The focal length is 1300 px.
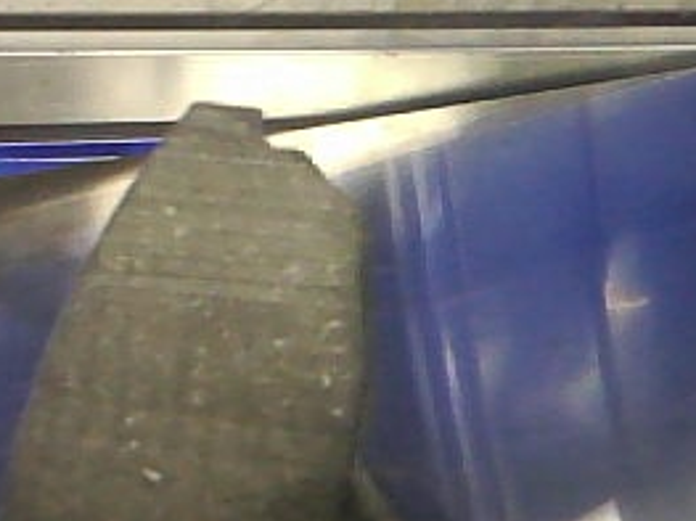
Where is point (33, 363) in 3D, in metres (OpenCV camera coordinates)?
(-0.126, 0.042, 0.515)

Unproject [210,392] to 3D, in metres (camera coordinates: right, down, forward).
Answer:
(-0.013, 0.012, 0.122)

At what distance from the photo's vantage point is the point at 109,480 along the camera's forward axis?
0.117 metres

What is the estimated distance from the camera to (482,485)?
1.512ft

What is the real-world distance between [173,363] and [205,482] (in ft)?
0.040

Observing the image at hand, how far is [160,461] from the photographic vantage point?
119mm

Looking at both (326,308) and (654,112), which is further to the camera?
(654,112)

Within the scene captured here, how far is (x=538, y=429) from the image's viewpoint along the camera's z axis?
1.599ft

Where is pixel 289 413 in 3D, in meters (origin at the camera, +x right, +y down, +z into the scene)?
(-0.005, 0.014, 0.122)

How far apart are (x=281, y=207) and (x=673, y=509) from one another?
0.348m

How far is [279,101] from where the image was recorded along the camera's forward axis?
691 millimetres

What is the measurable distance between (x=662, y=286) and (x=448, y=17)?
0.245 m

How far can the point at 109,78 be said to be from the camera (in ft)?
2.134

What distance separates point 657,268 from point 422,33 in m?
0.212

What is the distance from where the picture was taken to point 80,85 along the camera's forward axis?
0.646 metres

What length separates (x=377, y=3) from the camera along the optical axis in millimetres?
726

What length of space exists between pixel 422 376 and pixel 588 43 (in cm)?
30.2

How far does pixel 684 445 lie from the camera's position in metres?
0.483

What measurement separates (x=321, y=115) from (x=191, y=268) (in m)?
0.577

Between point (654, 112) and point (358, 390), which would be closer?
point (358, 390)
